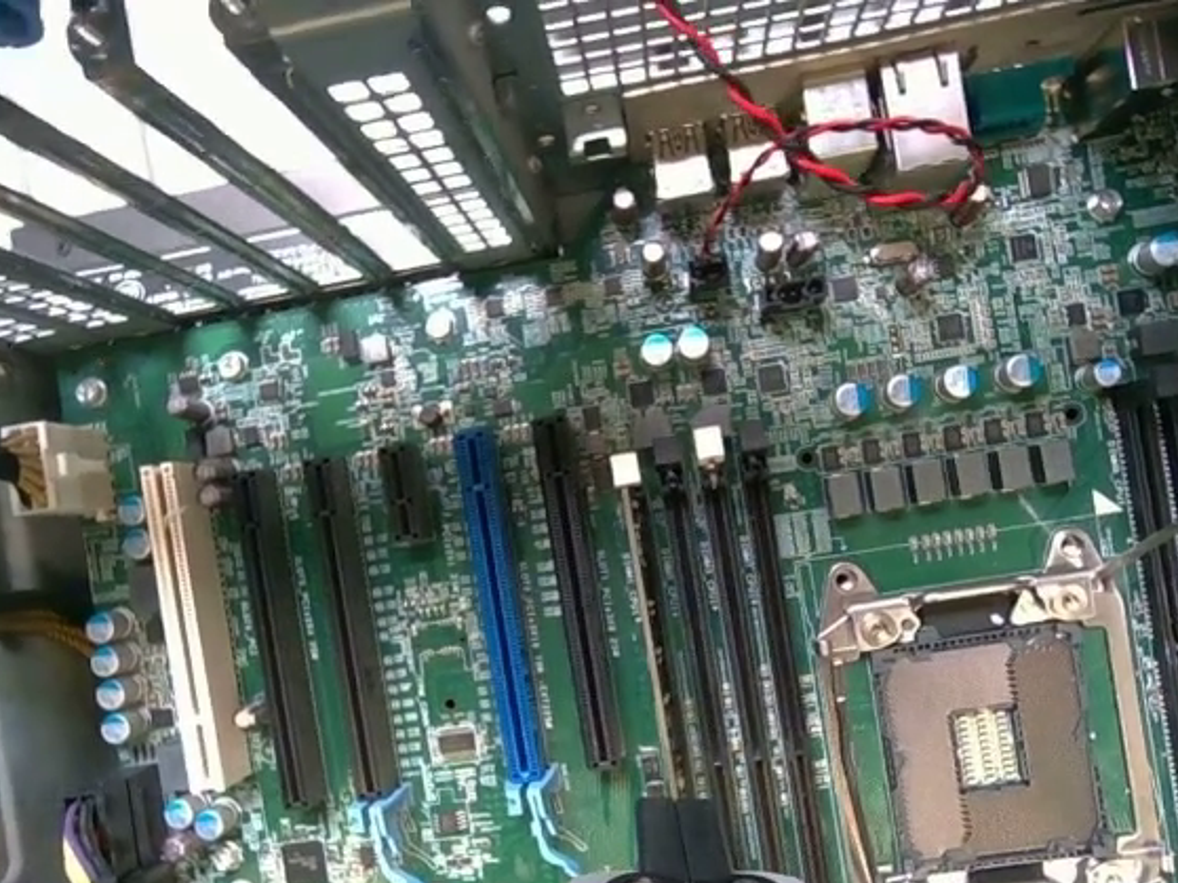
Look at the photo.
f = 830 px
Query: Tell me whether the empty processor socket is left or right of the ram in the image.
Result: right
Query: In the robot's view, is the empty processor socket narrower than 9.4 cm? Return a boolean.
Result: true
